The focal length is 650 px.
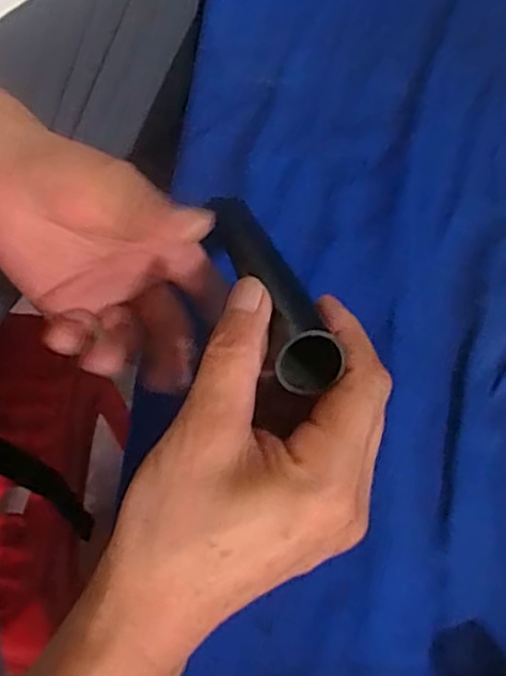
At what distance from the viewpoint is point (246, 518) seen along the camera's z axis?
0.216m

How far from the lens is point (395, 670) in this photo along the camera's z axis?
1.049 ft

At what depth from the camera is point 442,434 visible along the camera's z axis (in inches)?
15.19

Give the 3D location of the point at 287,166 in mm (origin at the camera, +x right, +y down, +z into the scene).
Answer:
(24, -124, 454)

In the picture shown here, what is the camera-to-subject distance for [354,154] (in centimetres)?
46.8

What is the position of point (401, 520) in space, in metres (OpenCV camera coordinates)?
(0.080, 0.097, 0.360)

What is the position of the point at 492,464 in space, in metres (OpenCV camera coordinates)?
(0.135, 0.069, 0.375)

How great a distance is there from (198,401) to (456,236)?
27.9 cm

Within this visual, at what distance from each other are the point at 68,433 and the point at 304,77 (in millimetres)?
375

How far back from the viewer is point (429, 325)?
41.4cm

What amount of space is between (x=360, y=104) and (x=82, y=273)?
0.275 m

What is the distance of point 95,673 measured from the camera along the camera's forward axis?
218mm

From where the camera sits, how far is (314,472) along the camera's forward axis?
0.217 meters

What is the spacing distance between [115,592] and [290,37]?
0.458 meters

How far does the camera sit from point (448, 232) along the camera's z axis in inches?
17.42

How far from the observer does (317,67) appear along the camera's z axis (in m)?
0.507
